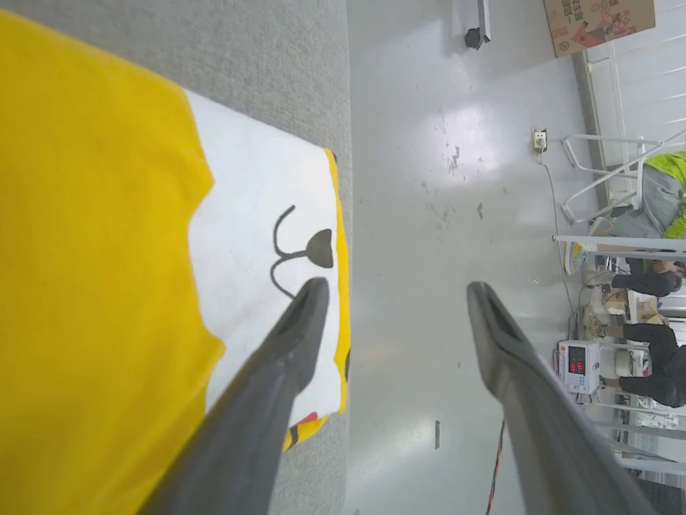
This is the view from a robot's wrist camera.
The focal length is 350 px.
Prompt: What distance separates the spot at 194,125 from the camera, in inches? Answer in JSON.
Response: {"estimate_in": 5.7}

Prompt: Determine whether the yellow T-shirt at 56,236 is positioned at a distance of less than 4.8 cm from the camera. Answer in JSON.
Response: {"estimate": false}

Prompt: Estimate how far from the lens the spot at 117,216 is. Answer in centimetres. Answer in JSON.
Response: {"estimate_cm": 12.4}

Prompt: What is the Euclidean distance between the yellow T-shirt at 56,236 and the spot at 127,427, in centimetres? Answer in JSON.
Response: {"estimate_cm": 6.4}

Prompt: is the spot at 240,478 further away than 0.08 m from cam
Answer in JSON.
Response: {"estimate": false}

